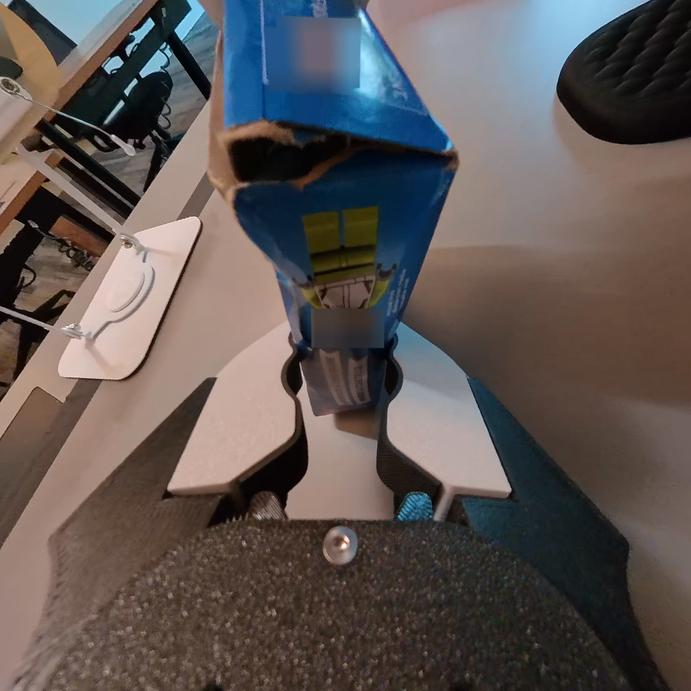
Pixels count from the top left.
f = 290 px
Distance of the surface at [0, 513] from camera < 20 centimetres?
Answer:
No
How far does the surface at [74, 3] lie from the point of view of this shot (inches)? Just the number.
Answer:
125.0
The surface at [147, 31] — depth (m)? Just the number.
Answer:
1.518
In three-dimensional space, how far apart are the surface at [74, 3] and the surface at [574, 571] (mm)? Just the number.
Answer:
5760
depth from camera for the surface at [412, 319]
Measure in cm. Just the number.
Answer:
20.6
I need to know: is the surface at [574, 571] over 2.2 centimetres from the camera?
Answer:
Yes
